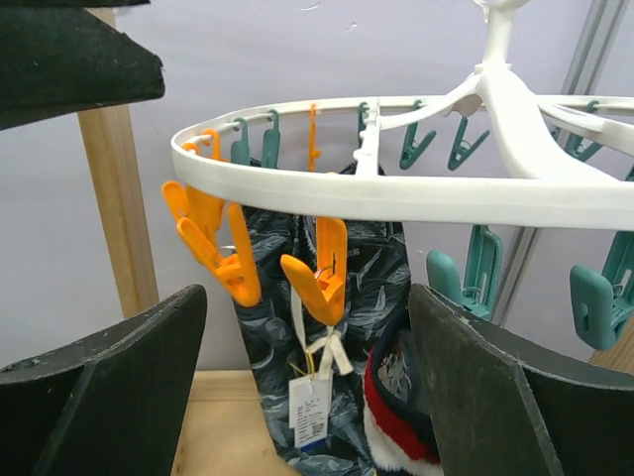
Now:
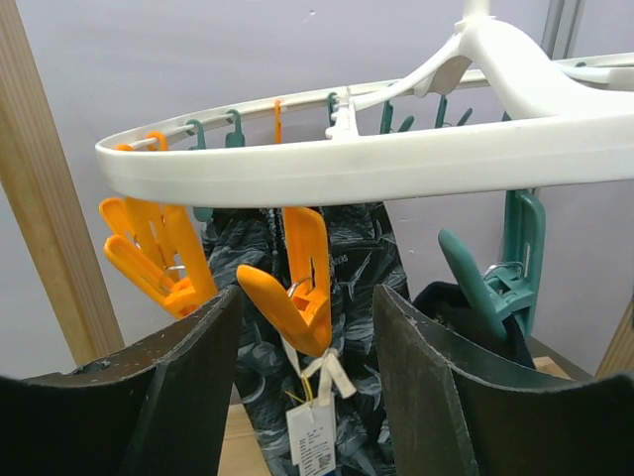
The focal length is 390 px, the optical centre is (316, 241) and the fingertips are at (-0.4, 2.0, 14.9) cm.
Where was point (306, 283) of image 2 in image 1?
[328, 270]
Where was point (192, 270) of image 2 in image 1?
[240, 250]
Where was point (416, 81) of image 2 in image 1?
[435, 112]
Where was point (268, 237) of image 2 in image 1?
[291, 225]
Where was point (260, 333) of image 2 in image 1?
[273, 309]
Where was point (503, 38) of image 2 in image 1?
[511, 92]
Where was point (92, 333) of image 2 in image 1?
[139, 290]
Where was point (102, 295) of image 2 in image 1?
[148, 259]
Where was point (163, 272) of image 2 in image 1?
[216, 249]
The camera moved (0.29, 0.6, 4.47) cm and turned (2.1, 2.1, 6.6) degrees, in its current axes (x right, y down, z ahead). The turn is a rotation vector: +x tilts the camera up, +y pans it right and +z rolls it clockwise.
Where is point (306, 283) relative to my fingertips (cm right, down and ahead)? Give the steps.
Same point in image 1: (328, 270)
Lens distortion: small, but the point shifts too little to triangulate reliably
Depth ≈ 12.5 cm
Right of the camera = (x − centre x) × depth ÷ focal length = (306 − 316) × 12.5 ÷ 390 = -0.3 cm
Down from the camera = (y − centre y) × depth ÷ focal length = (283 − 241) × 12.5 ÷ 390 = 1.3 cm
From the fingertips = (right, down, depth) − fingertips = (-0.3, 1.3, 12.5) − (-0.4, 2.0, 14.9) = (0.1, -0.7, -2.4) cm
If I closed now, would that point be between the fingertips? no
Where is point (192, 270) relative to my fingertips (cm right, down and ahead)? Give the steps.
Same point in image 1: (240, 250)
Lens distortion: small
Without the rotation = (240, 250) rotated by (-2.1, -2.1, -6.6) degrees = (227, 274)
Shift in x = 227 − 192 = 35 px
Pixels from centre = 227 − 316 = -89 px
Depth = (focal length × move right − pixels from centre × move ahead) ÷ shift = (390 × 0.29 − (-89) × 4.47) ÷ 35 = (113.1 − (-397.83)) ÷ 35 = 510.93 ÷ 35 = 14.6 cm
Right of the camera = (x − centre x) × depth ÷ focal length = (192 − 316) × 14.6 ÷ 390 = -4.6 cm
Down from the camera = (y − centre y) × depth ÷ focal length = (270 − 241) × 14.6 ÷ 390 = 1.1 cm
From the fingertips = (right, down, depth) − fingertips = (-4.6, 1.1, 14.6) − (-0.4, 2.0, 14.9) = (-4.2, -0.9, -0.3) cm
If I closed now, would that point be between the fingertips? maybe
